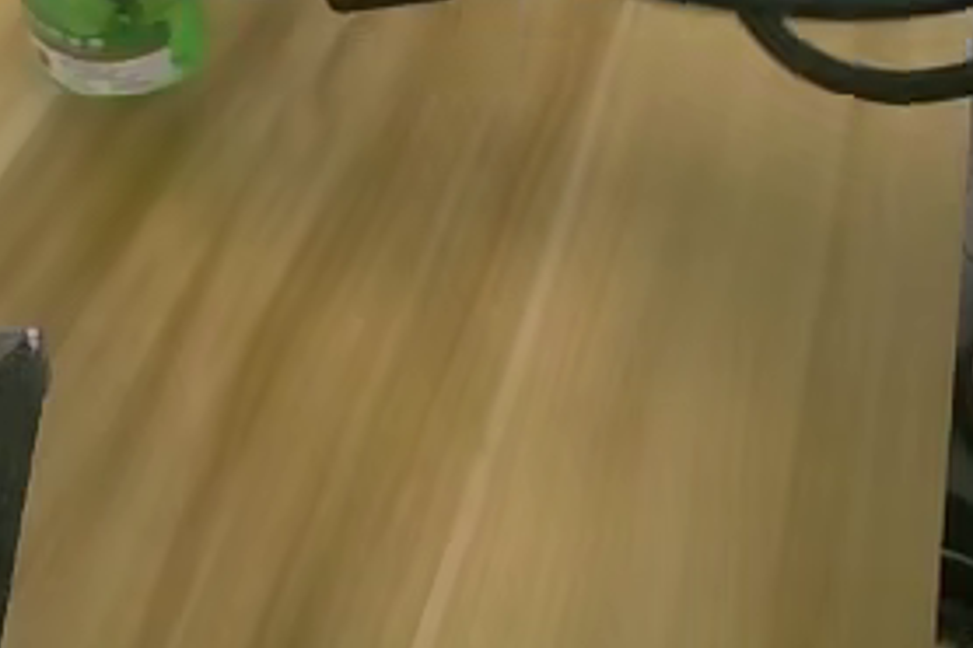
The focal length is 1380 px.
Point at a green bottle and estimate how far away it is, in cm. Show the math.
Position in the image: (113, 43)
Endpoints: (29, 25), (203, 47)
Size in the image = √((203 - 29)² + (47 - 25)²) = 175 px
Real size ≈ 4.5 cm
Depth = focal length · real size / size in the image = 1380 · 4.5 / 175 = 35.5 cm
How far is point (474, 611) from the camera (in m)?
0.275
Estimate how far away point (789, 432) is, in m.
0.305
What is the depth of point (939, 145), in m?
0.366
